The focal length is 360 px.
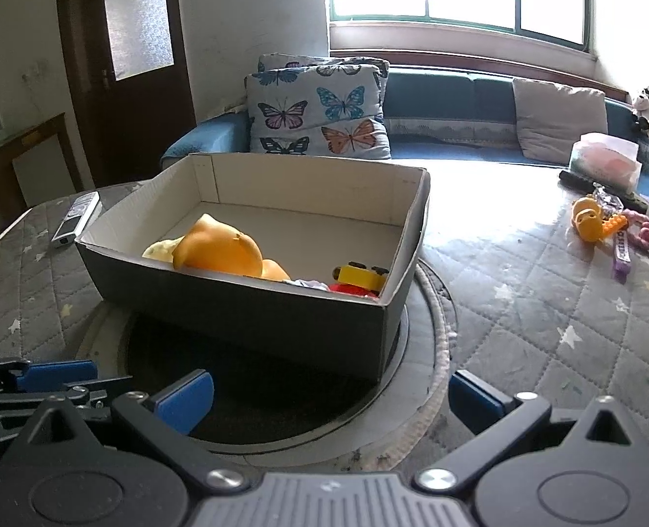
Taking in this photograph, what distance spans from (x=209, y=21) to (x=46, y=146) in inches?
57.49

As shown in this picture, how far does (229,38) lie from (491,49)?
1.745m

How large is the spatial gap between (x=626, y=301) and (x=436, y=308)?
203mm

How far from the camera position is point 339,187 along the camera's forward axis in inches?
14.50

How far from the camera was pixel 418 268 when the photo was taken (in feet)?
1.058

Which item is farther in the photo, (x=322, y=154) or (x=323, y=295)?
(x=322, y=154)

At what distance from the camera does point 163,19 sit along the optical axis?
71.25 inches

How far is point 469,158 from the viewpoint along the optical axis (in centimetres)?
153.1

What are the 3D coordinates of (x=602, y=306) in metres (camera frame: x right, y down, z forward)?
(0.254, 0.035, 0.258)

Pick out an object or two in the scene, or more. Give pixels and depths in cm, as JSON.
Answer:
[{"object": "dark round inset", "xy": [281, 407], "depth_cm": 21.8}, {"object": "yellow-orange toy", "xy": [587, 220], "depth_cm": 32.9}, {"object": "small yellow toy car", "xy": [361, 276], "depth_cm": 25.6}, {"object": "purple strip", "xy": [621, 252], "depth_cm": 30.9}]

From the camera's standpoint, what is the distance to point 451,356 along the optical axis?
238mm

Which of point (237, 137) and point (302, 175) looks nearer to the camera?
point (302, 175)

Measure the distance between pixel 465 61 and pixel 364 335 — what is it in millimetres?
2221

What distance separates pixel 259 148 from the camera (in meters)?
1.530

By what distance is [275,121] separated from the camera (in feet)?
4.981

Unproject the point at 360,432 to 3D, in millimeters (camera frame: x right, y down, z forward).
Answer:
(22, 100, 199)

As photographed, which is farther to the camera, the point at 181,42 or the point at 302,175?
the point at 181,42

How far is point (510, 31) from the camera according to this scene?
204.6 cm
